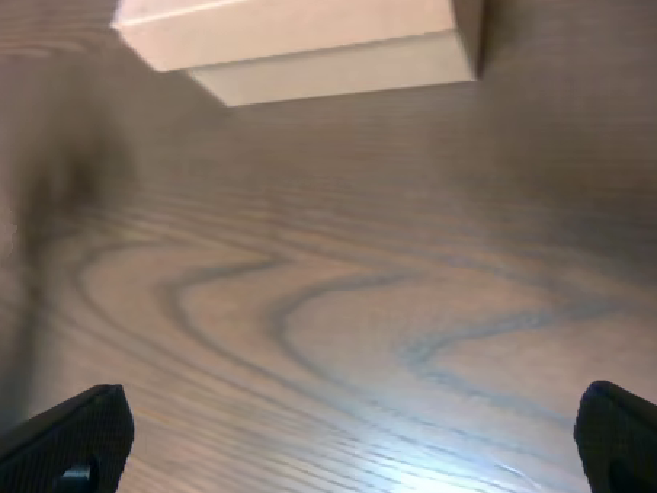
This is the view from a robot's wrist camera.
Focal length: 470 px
### how far left-right is the box at pixel x=269, y=44 relative to the hand
Best guess: 4.7 centimetres left.

### Please tell me the depth of the box at pixel x=269, y=44 as seen from the camera.
That's 26.4 centimetres.

### Find how much the box at pixel x=269, y=44 is above or below the end effector axis, per the wrist camera.
You need 6.6 centimetres up.

